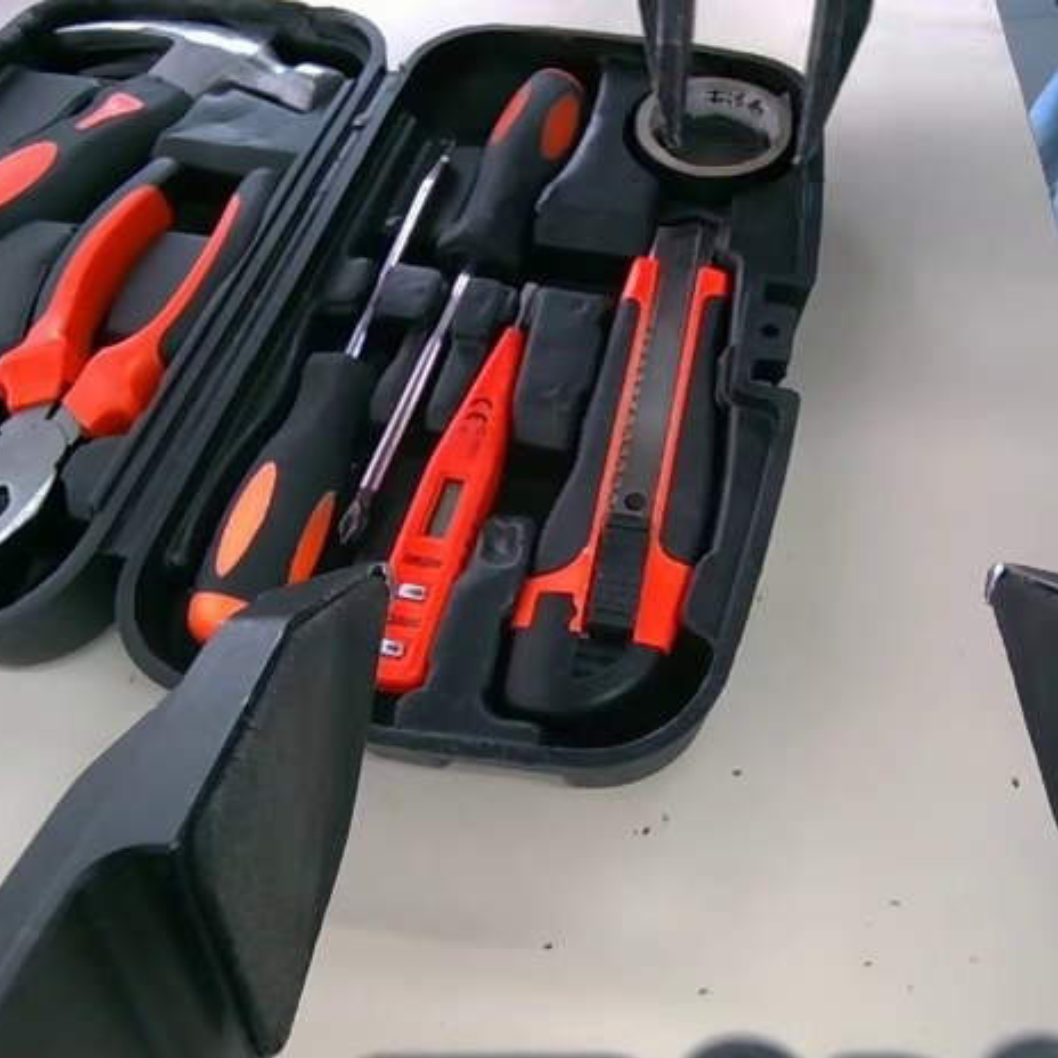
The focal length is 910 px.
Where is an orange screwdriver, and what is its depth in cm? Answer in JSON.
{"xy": [457, 498], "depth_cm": 22.2}
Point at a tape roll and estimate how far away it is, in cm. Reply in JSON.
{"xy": [719, 131], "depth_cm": 29.2}
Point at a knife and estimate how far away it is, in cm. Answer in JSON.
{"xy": [646, 434], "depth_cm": 22.6}
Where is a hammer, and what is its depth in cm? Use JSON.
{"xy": [190, 49], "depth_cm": 31.2}
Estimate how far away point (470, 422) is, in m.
0.232
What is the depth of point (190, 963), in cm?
6.2
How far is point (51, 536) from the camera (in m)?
0.221
